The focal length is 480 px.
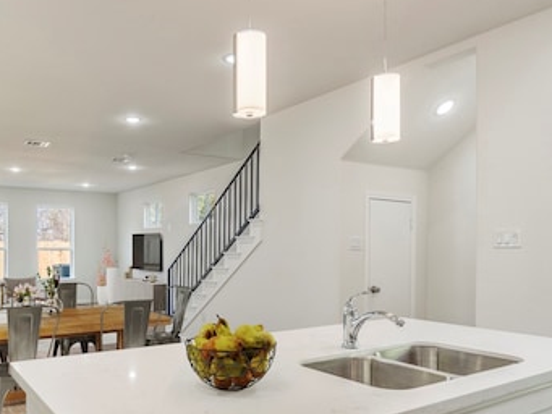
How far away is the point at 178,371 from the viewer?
1.52 meters

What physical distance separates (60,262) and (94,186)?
2.00 metres

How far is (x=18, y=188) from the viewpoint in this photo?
978 cm

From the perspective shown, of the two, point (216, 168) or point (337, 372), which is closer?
point (337, 372)

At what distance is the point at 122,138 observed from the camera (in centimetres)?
591

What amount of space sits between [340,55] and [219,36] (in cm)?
95

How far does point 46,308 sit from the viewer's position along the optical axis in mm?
3890

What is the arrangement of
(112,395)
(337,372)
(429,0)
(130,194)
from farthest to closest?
1. (130,194)
2. (429,0)
3. (337,372)
4. (112,395)

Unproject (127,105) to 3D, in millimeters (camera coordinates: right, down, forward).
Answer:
(-1474, -985, 4661)

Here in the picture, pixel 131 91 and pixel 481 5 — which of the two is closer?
pixel 481 5

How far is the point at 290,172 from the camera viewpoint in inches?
193

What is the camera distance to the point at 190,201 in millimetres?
8619

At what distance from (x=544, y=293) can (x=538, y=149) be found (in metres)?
0.88

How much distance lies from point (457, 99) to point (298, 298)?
7.22 feet

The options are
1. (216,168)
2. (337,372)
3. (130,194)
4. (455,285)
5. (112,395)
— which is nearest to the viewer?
(112,395)

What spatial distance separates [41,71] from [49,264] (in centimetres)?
763

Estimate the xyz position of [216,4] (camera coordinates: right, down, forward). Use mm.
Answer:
(-363, -1158, 2856)

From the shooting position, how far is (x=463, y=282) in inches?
196

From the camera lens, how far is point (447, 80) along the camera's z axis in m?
4.15

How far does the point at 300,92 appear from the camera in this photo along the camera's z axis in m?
4.53

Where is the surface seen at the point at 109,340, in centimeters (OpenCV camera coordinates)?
(-215, 172, 587)

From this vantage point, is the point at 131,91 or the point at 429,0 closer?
the point at 429,0

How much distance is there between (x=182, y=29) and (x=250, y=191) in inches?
137
